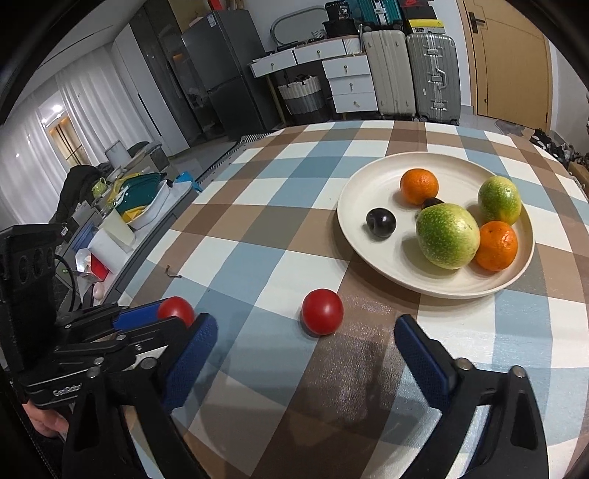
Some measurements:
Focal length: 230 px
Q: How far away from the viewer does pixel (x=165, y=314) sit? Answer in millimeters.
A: 144mm
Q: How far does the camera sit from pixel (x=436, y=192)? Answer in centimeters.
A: 18.7cm
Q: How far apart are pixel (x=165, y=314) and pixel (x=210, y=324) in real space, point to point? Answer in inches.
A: 2.7in
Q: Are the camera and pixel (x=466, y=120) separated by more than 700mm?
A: yes
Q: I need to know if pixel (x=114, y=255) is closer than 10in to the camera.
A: no
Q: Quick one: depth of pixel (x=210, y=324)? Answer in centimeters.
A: 10.6cm
